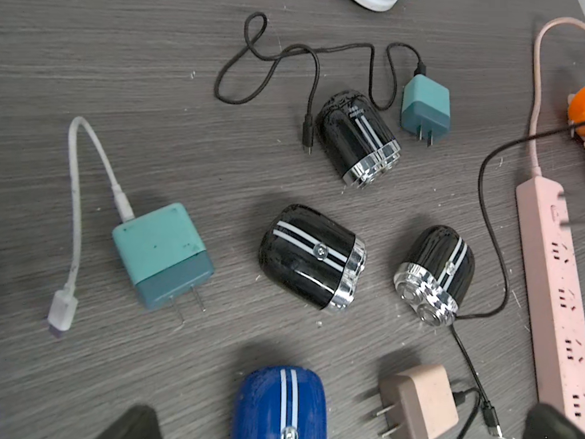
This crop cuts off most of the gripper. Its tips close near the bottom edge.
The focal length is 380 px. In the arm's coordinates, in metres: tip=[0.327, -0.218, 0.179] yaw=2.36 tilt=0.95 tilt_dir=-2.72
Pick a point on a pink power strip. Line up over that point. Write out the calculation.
Pink power strip: pixel (558, 324)
Where the gripper would land: (214, 399)
Offset right in the picture ~ 0.291 m
Offset up in the picture ~ 0.053 m
Picture right, in the arm's axes = (cos(yaw), sin(yaw)) = (cos(2.36), sin(2.36)) = (-0.710, 0.704)
Picture up, in the arm's axes = (-sin(yaw), cos(yaw)) = (-0.704, -0.710)
Move = offset right * picture right + offset up * picture up = 0.291 * (-0.710, 0.704) + 0.053 * (-0.704, -0.710) = (-0.244, 0.167) m
Goal = tip + move = (0.327, -0.218) + (-0.244, 0.167) = (0.083, -0.051) m
Length of the move = sqrt((-0.244)**2 + 0.167**2) = 0.296 m
Lined up before moving (within 0.02 m)? 0.296 >= 0.02, so no
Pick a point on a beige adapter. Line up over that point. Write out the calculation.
Beige adapter: pixel (417, 410)
Where the gripper would land: (214, 399)
Offset right in the picture ~ 0.130 m
Offset up in the picture ~ -0.008 m
Picture right, in the arm's axes = (cos(yaw), sin(yaw)) = (cos(2.36), sin(2.36)) = (-0.710, 0.704)
Picture up, in the arm's axes = (-sin(yaw), cos(yaw)) = (-0.704, -0.710)
Move = offset right * picture right + offset up * picture up = 0.130 * (-0.710, 0.704) + (-0.008) * (-0.704, -0.710) = (-0.087, 0.097) m
Goal = tip + move = (0.327, -0.218) + (-0.087, 0.097) = (0.240, -0.121) m
Length of the move = sqrt((-0.087)**2 + 0.097**2) = 0.130 m
Lined up before moving (within 0.02 m)? 0.130 >= 0.02, so no
